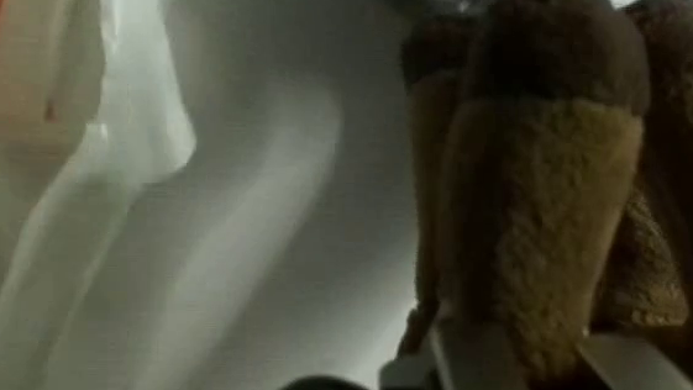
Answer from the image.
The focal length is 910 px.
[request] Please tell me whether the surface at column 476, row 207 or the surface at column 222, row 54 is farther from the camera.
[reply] Of the surface at column 476, row 207 and the surface at column 222, row 54, the more remote from the camera is the surface at column 222, row 54.
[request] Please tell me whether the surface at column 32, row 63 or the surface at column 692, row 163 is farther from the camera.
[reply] Of the surface at column 32, row 63 and the surface at column 692, row 163, the more remote from the camera is the surface at column 32, row 63.
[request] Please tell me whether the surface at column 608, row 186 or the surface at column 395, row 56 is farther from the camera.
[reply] Of the surface at column 608, row 186 and the surface at column 395, row 56, the more remote from the camera is the surface at column 395, row 56.
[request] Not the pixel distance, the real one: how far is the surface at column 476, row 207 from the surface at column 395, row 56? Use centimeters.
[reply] The estimated distance from the surface at column 395, row 56 to the surface at column 476, row 207 is 12.6 centimetres.
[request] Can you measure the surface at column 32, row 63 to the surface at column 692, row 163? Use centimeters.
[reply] Taking depth into account, the surface at column 32, row 63 and the surface at column 692, row 163 are 16.1 centimetres apart.
